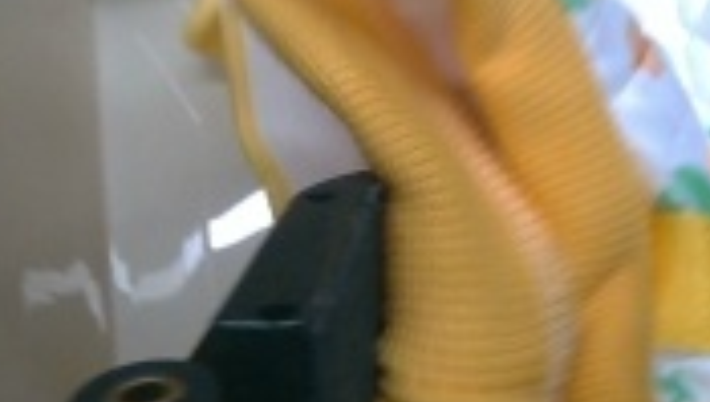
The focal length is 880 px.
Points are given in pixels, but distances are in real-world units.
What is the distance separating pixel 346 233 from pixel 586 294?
33 mm

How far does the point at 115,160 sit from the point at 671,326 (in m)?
0.127

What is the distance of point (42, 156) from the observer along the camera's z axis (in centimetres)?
17.4

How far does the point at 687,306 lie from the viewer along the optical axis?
120 mm

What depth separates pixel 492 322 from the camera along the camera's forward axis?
0.097 metres

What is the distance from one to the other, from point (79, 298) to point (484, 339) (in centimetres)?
10.3

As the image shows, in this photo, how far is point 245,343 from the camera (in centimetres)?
7.3

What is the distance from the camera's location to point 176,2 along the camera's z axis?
0.697 feet

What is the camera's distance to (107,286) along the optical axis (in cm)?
18.9

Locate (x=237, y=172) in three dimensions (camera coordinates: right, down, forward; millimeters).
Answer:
(-24, -6, 197)

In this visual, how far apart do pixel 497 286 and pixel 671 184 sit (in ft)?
0.135

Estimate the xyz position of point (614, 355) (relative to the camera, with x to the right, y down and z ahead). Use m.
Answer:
(0.030, 0.018, 0.100)

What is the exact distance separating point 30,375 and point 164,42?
88 millimetres

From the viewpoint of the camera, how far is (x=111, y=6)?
0.699ft

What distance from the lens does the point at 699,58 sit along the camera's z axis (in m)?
0.152

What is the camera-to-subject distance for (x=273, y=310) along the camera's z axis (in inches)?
2.96

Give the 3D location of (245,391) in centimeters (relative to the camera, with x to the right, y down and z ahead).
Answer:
(-0.8, 1.5, 7.3)
